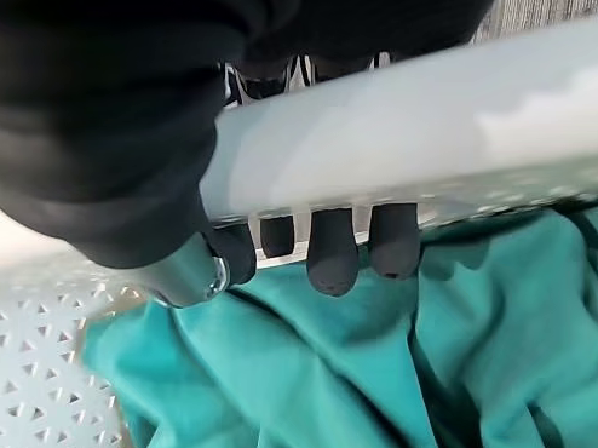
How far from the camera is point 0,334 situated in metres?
0.143

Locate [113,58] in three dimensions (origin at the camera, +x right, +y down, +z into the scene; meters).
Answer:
(-0.020, -0.018, 0.043)

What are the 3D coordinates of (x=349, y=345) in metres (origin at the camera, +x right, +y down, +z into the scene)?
(0.018, 0.044, 0.133)

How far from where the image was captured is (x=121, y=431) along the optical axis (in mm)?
174

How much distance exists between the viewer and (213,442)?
0.149 metres

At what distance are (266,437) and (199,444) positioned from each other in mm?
33

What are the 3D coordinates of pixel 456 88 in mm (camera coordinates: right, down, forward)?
(25, -21, 62)

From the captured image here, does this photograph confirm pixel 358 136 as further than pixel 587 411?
No

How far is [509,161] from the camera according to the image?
6.6 centimetres

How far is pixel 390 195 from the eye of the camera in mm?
83

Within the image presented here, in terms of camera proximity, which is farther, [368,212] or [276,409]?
[276,409]

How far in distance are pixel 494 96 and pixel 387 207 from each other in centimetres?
4.2

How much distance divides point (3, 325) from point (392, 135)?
6.31 inches

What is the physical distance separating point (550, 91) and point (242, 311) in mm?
118

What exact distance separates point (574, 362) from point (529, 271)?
0.032 m

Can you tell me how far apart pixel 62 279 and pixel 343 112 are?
11.2cm

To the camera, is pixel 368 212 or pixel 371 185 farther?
pixel 368 212

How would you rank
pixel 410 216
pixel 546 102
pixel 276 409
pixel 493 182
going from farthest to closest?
1. pixel 276 409
2. pixel 410 216
3. pixel 493 182
4. pixel 546 102

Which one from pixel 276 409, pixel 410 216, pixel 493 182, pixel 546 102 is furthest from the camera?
pixel 276 409

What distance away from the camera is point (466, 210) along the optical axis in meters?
0.116

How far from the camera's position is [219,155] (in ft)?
0.242

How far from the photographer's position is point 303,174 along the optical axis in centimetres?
7.2

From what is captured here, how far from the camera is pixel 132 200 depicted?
0.176 ft
